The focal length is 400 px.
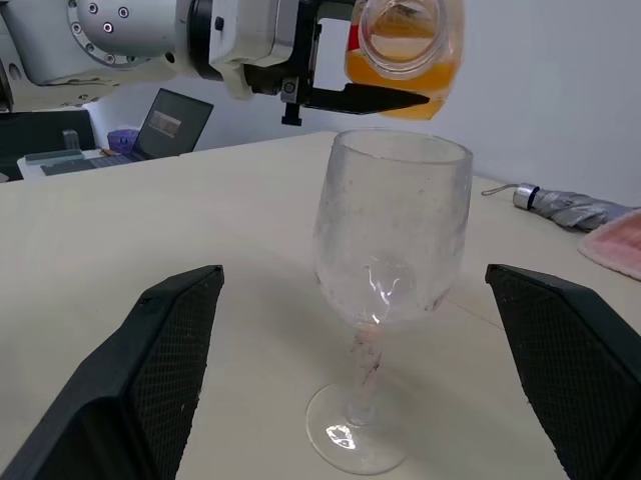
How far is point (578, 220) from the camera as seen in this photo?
0.512 m

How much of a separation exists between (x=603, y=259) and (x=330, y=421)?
390 mm

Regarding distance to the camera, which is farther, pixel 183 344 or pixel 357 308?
pixel 357 308

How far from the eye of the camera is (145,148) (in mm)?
1093

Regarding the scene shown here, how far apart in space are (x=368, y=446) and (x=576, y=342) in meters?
0.196

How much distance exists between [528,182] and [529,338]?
663 millimetres

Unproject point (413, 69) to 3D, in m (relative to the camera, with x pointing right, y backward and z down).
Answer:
(0.053, -0.212, -0.092)

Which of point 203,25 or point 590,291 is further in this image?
point 203,25

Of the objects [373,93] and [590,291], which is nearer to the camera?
[590,291]

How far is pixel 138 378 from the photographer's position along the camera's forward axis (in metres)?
0.060

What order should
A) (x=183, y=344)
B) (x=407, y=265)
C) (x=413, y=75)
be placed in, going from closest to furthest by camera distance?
(x=183, y=344) < (x=407, y=265) < (x=413, y=75)

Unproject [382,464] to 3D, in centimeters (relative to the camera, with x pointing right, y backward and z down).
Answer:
(3.8, -22.5, 12.9)

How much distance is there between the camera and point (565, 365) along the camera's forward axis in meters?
0.072

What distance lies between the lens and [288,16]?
7.32 inches

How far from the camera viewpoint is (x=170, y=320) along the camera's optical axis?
0.231ft

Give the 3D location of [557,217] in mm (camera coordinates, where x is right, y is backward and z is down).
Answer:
(331, -538, -31)

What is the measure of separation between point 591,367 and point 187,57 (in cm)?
24.7

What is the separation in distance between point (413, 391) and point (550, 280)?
212 mm

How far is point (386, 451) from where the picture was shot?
232 millimetres

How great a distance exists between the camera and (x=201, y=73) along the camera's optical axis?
0.246 m

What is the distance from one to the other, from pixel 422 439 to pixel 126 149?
3.802 feet

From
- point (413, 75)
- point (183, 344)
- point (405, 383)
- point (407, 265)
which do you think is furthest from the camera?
point (405, 383)

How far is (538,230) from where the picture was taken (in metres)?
0.523
